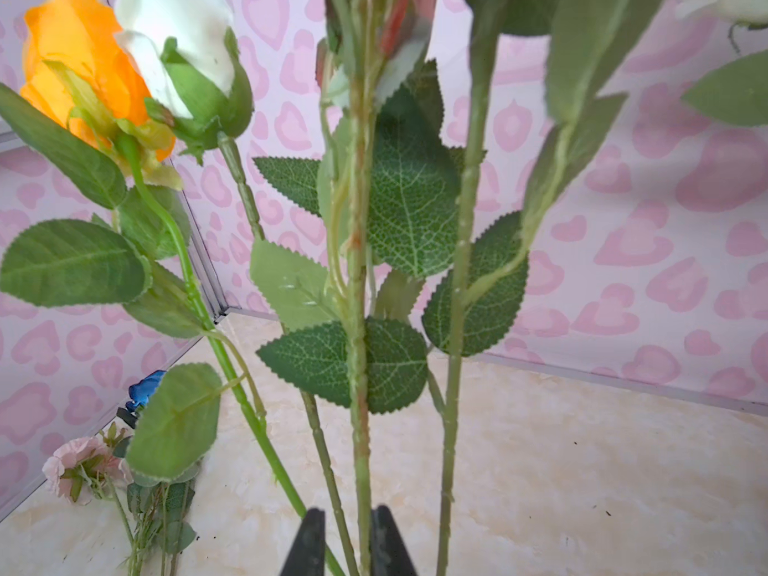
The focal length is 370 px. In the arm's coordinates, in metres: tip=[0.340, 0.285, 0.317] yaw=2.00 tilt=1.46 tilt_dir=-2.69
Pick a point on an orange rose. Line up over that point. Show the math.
Orange rose: pixel (72, 24)
Going straight down, the gripper lands: below the picture
Gap right in the picture ≈ -0.086 m
Gap up in the picture ≈ 0.137 m
Picture right, in the arm's axes = (cos(yaw), sin(yaw)) = (cos(2.00), sin(2.00)) = (-0.416, 0.909)
Picture up, in the arm's axes = (-sin(yaw), cos(yaw)) = (-0.909, -0.416)
Move = gap right · picture right + gap up · picture up = -0.086 · (-0.416, 0.909) + 0.137 · (-0.909, -0.416) = (-0.089, -0.135) m
Goal = tip + move = (0.340, 0.285) + (-0.089, -0.135) = (0.251, 0.150) m
Distance to move = √((-0.089)² + (-0.135)²) = 0.162 m
Already lined up (within 0.02 m)? 0.162 ≥ 0.02, so no
